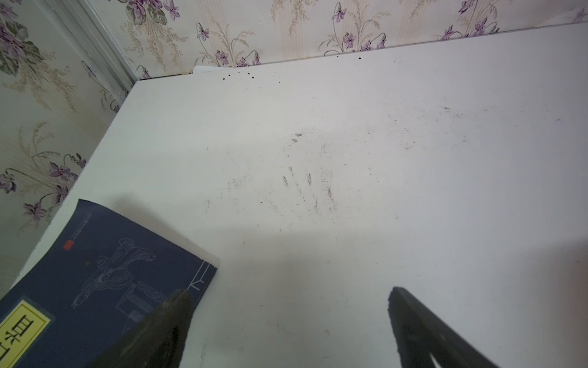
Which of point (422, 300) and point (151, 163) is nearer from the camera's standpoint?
point (422, 300)

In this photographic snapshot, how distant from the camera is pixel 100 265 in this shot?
0.176 metres

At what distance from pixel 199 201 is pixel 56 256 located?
128 mm

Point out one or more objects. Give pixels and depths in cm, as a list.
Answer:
- dark navy booklet (104,273): 17.3 cm

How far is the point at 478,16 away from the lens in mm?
355

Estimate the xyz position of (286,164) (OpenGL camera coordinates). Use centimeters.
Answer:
(-0.8, 2.0, -23.1)

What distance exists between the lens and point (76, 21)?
32.7 centimetres

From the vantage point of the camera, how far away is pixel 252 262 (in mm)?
176

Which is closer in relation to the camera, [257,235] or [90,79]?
[257,235]

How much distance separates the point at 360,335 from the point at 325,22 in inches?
16.25

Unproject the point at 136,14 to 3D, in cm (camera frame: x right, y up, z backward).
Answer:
(-26.1, 26.3, -33.4)

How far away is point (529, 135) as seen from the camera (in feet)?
0.737

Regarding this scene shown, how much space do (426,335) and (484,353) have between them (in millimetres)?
112

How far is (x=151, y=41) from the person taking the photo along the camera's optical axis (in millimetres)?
366

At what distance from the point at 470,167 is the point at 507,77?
18.1 centimetres

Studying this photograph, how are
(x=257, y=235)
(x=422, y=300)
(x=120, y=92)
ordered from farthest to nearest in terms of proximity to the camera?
(x=120, y=92), (x=257, y=235), (x=422, y=300)

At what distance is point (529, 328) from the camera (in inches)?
5.46

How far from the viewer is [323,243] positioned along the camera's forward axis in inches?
7.09
